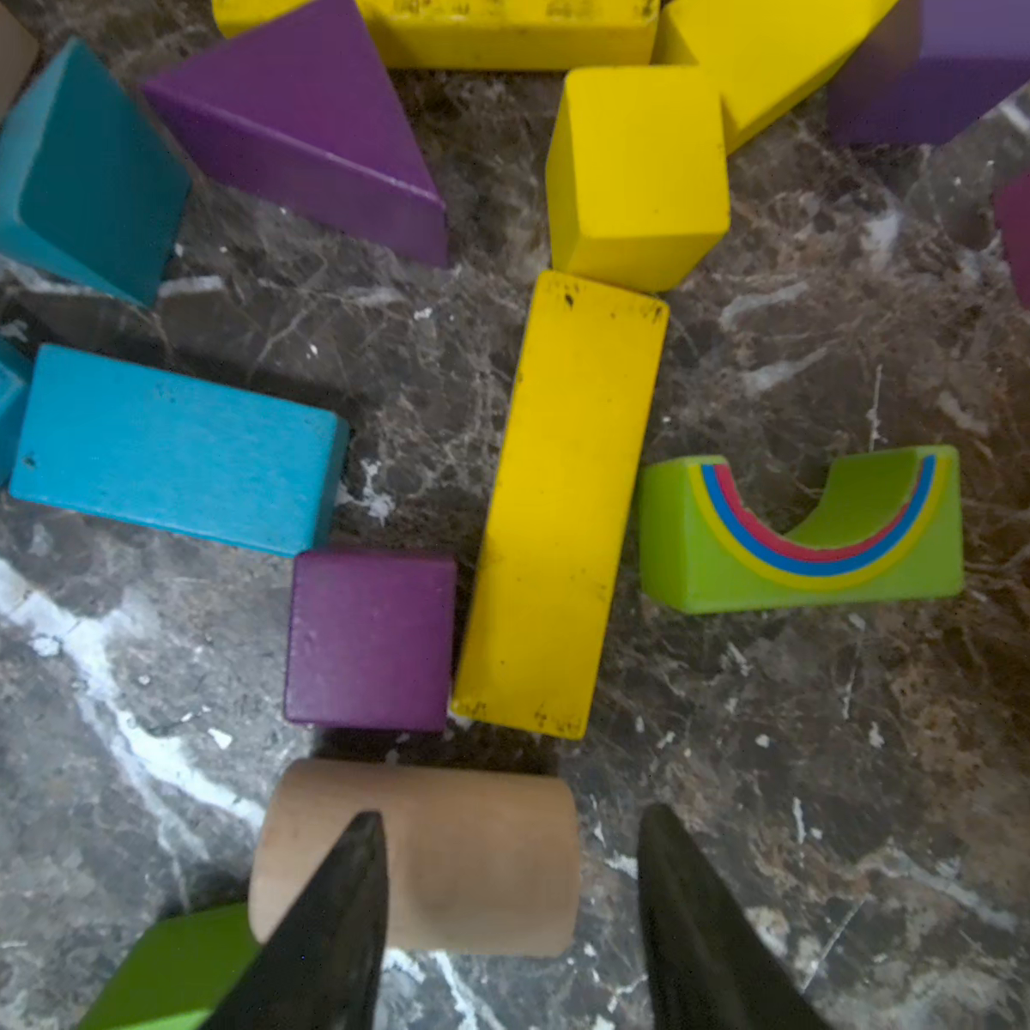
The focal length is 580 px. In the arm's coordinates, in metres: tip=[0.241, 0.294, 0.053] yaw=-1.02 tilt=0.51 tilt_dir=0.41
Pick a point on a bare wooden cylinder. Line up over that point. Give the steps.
Bare wooden cylinder: at (482, 831)
Going straight down, the gripper lands at: (505, 779)
Error right in the image: about -0.004 m
Error up in the image: about -0.007 m
Image right, in the arm's axes = (cos(yaw), sin(yaw)) = (cos(-1.02), sin(-1.02)) = (0.523, -0.852)
Image up, in the arm's axes = (-sin(yaw), cos(yaw)) = (0.852, 0.523)
Move = error right * image right + error up * image up = -0.004 * (0.523, -0.852) + (-0.007) * (0.852, 0.523) = (-0.008, 0.000) m
Goal = tip + move = (0.241, 0.294) + (-0.008, 0.000) = (0.233, 0.294) m
Length of the move = sqrt((-0.008)^2 + 0.000^2) = 0.008 m
Lined up before the move (within 0.02 m)? 0.008 < 0.02, so yes
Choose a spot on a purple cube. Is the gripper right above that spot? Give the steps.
Purple cube: at (373, 602)
Going straight down, the gripper lands at: (505, 779)
Error right in the image: about -0.024 m
Error up in the image: about 0.035 m
Image right, in the arm's axes = (cos(yaw), sin(yaw)) = (cos(-1.02), sin(-1.02)) = (0.523, -0.852)
Image up, in the arm's axes = (-sin(yaw), cos(yaw)) = (0.852, 0.523)
Move = error right * image right + error up * image up = -0.024 * (0.523, -0.852) + 0.035 * (0.852, 0.523) = (0.017, 0.039) m
Goal = tip + move = (0.241, 0.294) + (0.017, 0.039) = (0.258, 0.333) m
Length of the move = sqrt(0.017^2 + 0.039^2) = 0.043 m
Lined up (within 0.02 m)? 0.043 >= 0.02, so no
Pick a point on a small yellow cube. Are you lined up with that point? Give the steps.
Small yellow cube: at (637, 152)
Going straight down, the gripper lands at: (505, 779)
Error right in the image: about 0.023 m
Error up in the image: about 0.115 m
Image right, in the arm's axes = (cos(yaw), sin(yaw)) = (cos(-1.02), sin(-1.02)) = (0.523, -0.852)
Image up, in the arm's axes = (-sin(yaw), cos(yaw)) = (0.852, 0.523)
Move = error right * image right + error up * image up = 0.023 * (0.523, -0.852) + 0.115 * (0.852, 0.523) = (0.110, 0.041) m
Goal = tip + move = (0.241, 0.294) + (0.110, 0.041) = (0.351, 0.335) m
Length of the move = sqrt(0.110^2 + 0.041^2) = 0.117 m
Lined up (within 0.02 m)? 0.117 >= 0.02, so no
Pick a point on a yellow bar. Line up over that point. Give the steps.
Yellow bar: at (591, 352)
Going straight down, the gripper lands at: (505, 779)
Error right in the image: about 0.018 m
Error up in the image: about 0.083 m
Image right, in the arm's axes = (cos(yaw), sin(yaw)) = (cos(-1.02), sin(-1.02)) = (0.523, -0.852)
Image up, in the arm's axes = (-sin(yaw), cos(yaw)) = (0.852, 0.523)
Move = error right * image right + error up * image up = 0.018 * (0.523, -0.852) + 0.083 * (0.852, 0.523) = (0.080, 0.028) m
Goal = tip + move = (0.241, 0.294) + (0.080, 0.028) = (0.321, 0.322) m
Length of the move = sqrt(0.080^2 + 0.028^2) = 0.085 m
Lined up before the move (within 0.02 m)? 0.085 >= 0.02, so no
